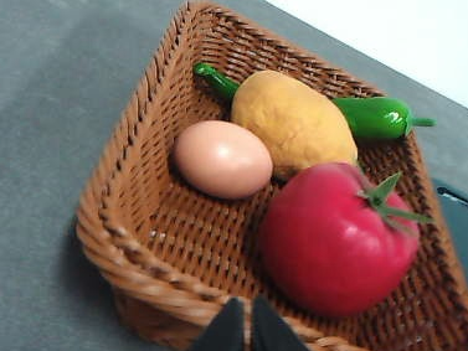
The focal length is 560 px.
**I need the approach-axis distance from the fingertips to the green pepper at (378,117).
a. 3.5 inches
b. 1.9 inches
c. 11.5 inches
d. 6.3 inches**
c.

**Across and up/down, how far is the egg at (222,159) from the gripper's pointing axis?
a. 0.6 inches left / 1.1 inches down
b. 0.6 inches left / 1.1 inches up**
a.

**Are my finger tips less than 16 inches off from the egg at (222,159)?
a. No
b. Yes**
b.

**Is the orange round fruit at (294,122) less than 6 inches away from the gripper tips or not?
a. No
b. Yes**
a.

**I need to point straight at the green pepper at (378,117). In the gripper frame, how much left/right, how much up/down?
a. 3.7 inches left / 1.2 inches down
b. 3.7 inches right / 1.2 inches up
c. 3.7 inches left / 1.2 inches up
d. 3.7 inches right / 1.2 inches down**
d.

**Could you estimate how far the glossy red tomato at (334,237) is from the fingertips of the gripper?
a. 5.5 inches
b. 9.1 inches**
a.

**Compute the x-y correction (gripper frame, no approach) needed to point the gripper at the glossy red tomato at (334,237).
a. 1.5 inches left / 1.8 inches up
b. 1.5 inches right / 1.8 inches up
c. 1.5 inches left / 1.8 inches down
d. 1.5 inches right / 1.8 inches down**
d.

